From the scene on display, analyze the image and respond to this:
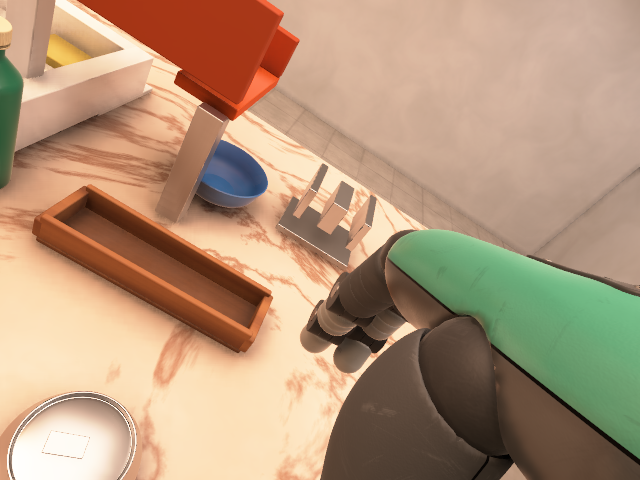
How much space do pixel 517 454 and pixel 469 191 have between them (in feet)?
12.348

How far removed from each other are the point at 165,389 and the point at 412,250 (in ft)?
1.010

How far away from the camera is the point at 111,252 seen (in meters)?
0.389

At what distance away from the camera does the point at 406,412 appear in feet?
0.299

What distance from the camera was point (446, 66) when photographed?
10.235ft

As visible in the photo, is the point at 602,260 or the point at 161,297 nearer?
the point at 161,297

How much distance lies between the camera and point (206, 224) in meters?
0.537

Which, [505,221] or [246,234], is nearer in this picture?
[246,234]

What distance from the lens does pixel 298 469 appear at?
37.8 centimetres

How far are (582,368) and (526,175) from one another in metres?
3.784

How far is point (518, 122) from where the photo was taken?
323.0cm

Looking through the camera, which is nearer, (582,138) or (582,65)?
(582,65)

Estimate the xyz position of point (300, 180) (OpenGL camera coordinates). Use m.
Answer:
(-0.034, 0.105, -0.742)

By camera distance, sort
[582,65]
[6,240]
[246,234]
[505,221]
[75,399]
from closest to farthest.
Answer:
[75,399]
[6,240]
[246,234]
[582,65]
[505,221]

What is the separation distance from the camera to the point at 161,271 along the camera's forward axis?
17.28 inches

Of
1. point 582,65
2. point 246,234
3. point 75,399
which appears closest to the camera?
point 75,399

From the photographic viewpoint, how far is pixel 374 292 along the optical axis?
176mm

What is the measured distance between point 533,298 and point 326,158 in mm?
3026

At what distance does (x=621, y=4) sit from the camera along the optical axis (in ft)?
8.946

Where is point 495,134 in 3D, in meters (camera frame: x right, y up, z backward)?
(1.381, 0.830, -3.310)

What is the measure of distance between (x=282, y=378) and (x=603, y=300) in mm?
392

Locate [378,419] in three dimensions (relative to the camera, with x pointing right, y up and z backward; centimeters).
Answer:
(1.3, -4.0, -9.5)

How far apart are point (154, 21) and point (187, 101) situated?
1.158 ft
